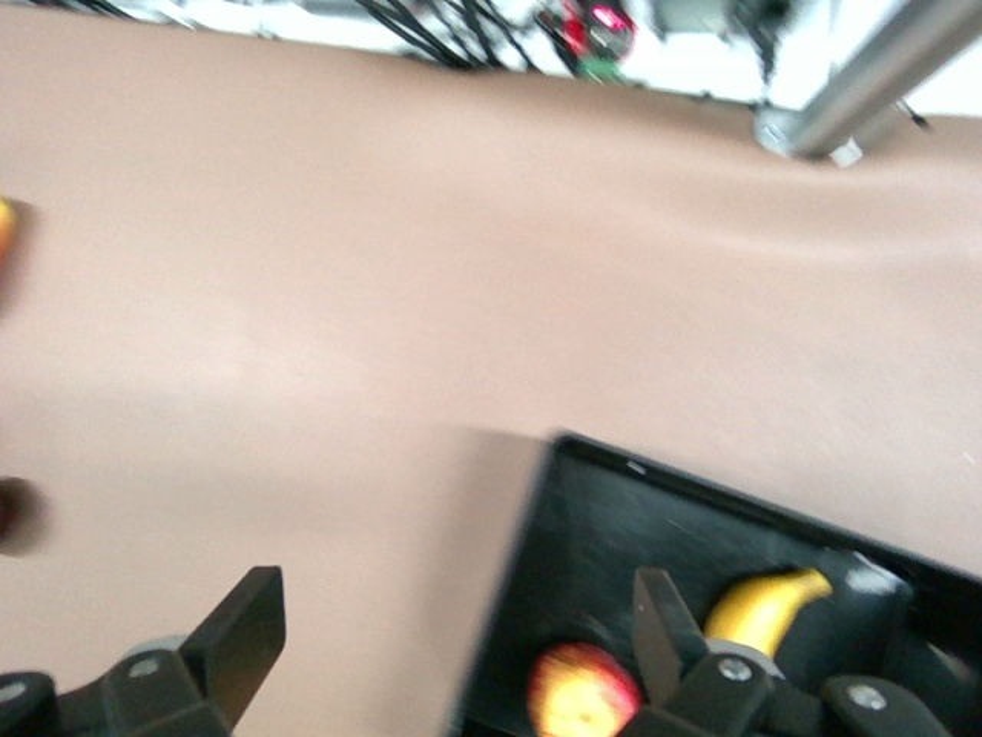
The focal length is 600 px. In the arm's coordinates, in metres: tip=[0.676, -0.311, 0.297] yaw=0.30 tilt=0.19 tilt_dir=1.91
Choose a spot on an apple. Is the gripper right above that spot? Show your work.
Apple: pixel (583, 696)
Going straight down, the gripper lands at: (487, 494)
Offset right in the image ≈ 0.063 m
Offset up in the image ≈ -0.125 m
Image right, in the arm's axes = (cos(yaw), sin(yaw)) = (cos(0.30), sin(0.30)) = (0.955, 0.296)
Image up, in the arm's axes = (-sin(yaw), cos(yaw)) = (-0.296, 0.955)
Move = offset right × image right + offset up × image up = 0.063 × (0.955, 0.296) + (-0.125) × (-0.296, 0.955) = (0.097, -0.101) m
New position = tip + move = (0.676, -0.311) + (0.097, -0.101) = (0.773, -0.412) m
Distance to move = √(0.097² + (-0.101)²) = 0.140 m
Lined up (within 0.02 m)? 0.140 ≥ 0.02, so no
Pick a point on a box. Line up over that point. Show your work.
Box: pixel (645, 524)
Going straight down, the gripper lands at: (487, 494)
Offset right in the image ≈ 0.121 m
Offset up in the image ≈ -0.025 m
Image right, in the arm's axes = (cos(yaw), sin(yaw)) = (cos(0.30), sin(0.30)) = (0.955, 0.296)
Image up, in the arm's axes = (-sin(yaw), cos(yaw)) = (-0.296, 0.955)
Move = offset right × image right + offset up × image up = 0.121 × (0.955, 0.296) + (-0.025) × (-0.296, 0.955) = (0.123, 0.012) m
New position = tip + move = (0.676, -0.311) + (0.123, 0.012) = (0.799, -0.299) m
Distance to move = √(0.123² + 0.012²) = 0.124 m
Lined up before moving (within 0.02 m)? 0.124 ≥ 0.02, so no
